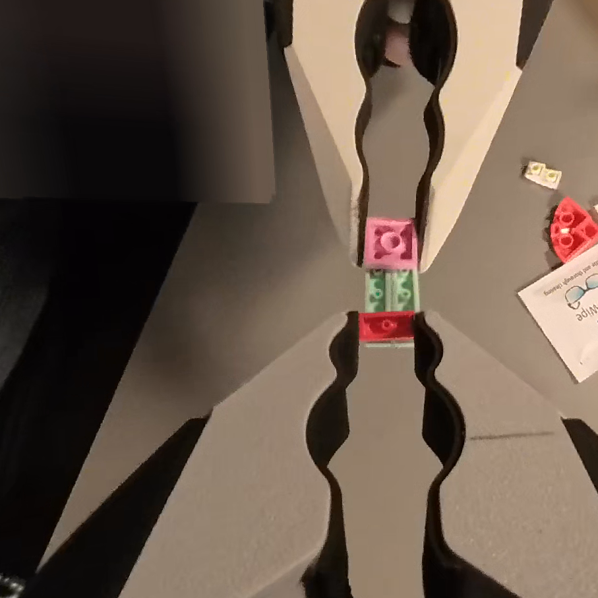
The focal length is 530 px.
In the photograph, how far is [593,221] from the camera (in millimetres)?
247

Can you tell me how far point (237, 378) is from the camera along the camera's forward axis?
23.8 cm

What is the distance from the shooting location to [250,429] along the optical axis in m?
0.09

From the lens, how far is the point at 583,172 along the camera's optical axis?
0.835 feet

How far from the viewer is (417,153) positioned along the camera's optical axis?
26.5 centimetres

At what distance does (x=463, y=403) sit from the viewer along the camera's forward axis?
94 mm

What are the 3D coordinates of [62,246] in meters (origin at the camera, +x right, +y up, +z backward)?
(-0.128, 0.025, -0.333)

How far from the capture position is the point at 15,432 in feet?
1.04

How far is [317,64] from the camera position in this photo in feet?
0.53

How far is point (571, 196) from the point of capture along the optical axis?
0.823 feet
